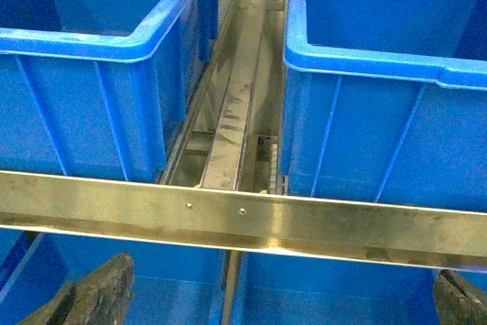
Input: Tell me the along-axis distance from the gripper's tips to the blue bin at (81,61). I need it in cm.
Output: Something like 22.8 centimetres.
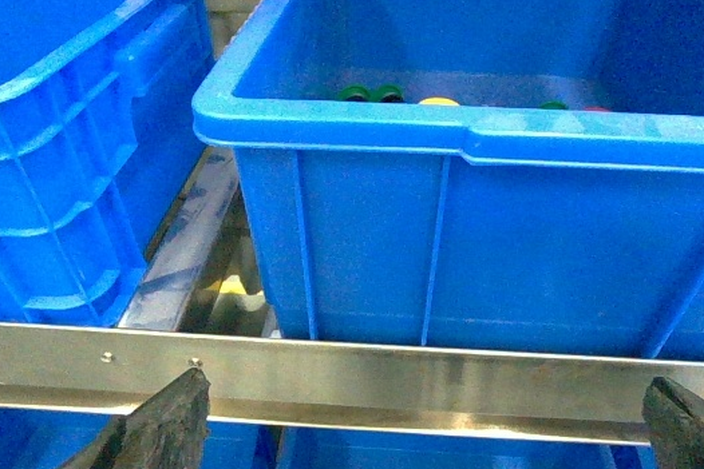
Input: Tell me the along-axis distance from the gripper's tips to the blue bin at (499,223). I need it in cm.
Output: Something like 14.8 centimetres.
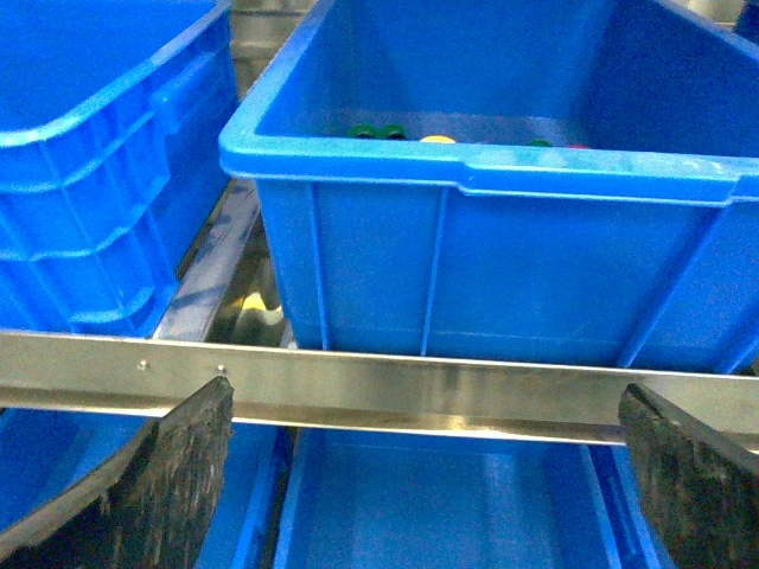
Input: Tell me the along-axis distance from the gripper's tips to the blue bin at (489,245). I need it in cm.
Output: Something like 15.1 centimetres.
